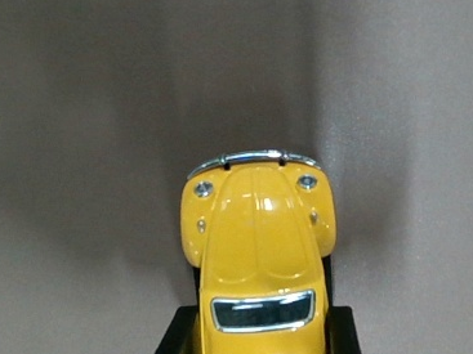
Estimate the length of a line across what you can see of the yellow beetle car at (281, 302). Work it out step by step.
Actual size ≈ 3.6 cm
Opposite edges: (199, 302), (329, 302)
Size in the image = 329 − 199 = 130 px
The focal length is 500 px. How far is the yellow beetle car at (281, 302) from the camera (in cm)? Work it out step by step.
Depth = focal length × actual size / size in the image = 500 × 3.6 / 130 = 13.8 cm
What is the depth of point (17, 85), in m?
0.147
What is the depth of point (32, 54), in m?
0.146
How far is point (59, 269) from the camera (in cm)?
15.9
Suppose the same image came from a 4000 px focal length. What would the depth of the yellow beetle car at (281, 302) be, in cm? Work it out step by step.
Depth = focal length × actual size / size in the image = 4000 × 3.6 / 130 = 110.8 cm
